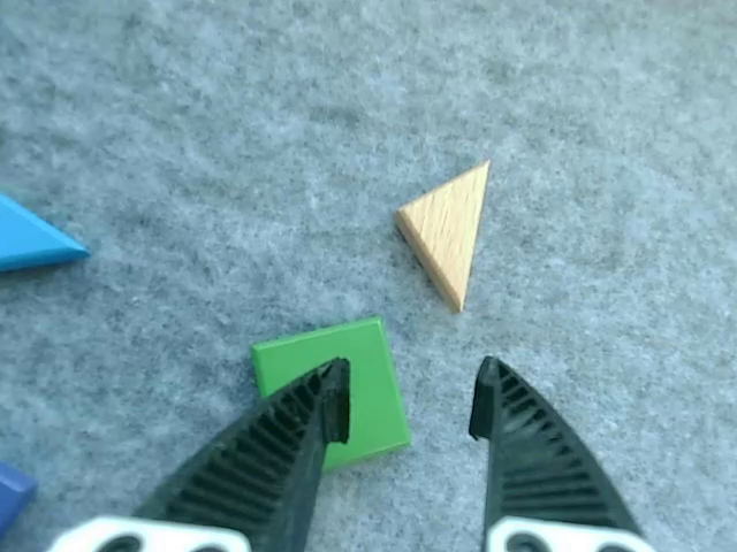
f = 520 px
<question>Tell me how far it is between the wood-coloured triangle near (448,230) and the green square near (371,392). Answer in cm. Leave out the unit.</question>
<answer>5.1</answer>
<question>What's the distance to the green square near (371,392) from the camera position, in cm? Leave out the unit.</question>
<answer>13.7</answer>
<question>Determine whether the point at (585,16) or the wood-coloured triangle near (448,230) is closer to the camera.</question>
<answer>wood-coloured triangle near (448,230)</answer>
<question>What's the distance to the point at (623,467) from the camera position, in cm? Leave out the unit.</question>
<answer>15.7</answer>
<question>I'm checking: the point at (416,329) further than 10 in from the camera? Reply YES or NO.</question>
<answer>NO</answer>
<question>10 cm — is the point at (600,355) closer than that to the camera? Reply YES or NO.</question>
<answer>NO</answer>
